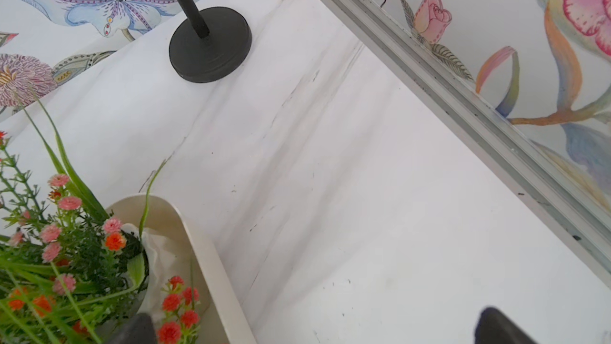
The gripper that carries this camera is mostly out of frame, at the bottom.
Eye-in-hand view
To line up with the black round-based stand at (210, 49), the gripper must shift left.
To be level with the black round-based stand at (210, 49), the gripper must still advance 35.5 cm.
